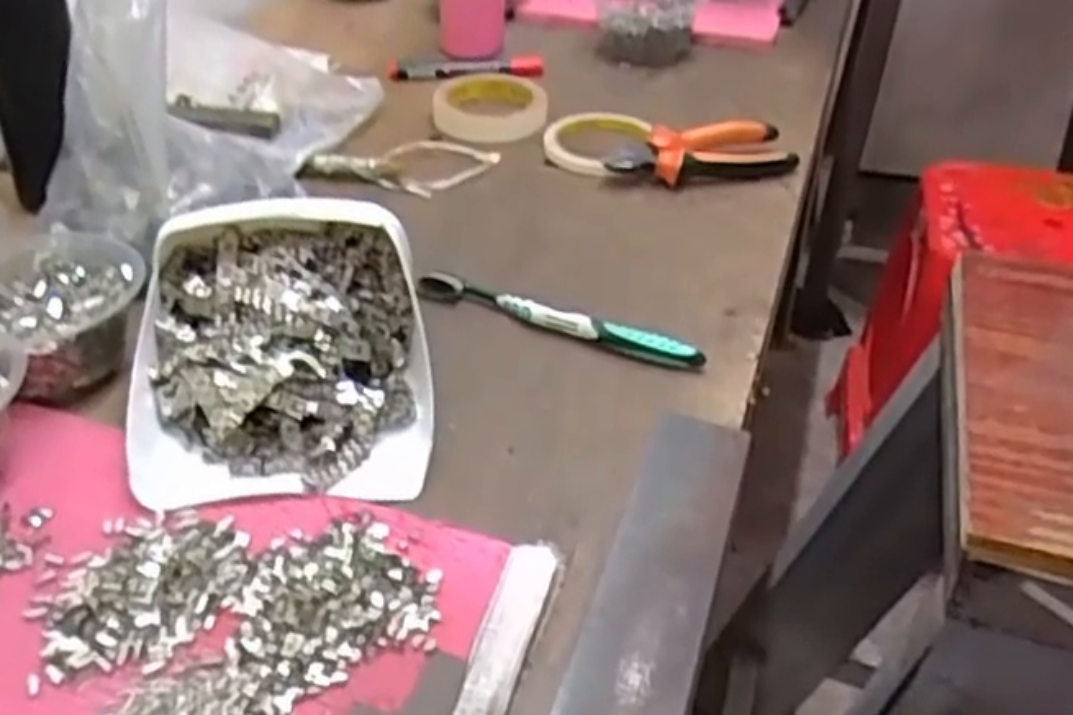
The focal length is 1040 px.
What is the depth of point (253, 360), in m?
0.518
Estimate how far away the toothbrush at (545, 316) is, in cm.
63.1
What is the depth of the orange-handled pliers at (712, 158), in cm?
79.9
